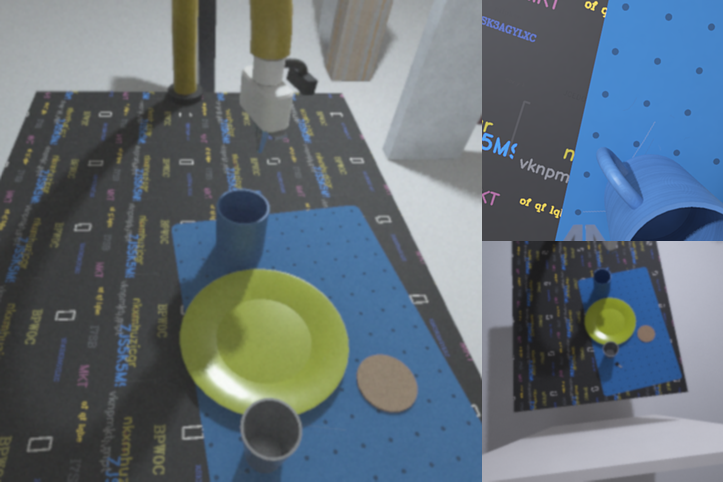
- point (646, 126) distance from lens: 0.264 m
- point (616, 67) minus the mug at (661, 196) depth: 0.076 m
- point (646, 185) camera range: 0.202 m
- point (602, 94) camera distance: 0.257 m
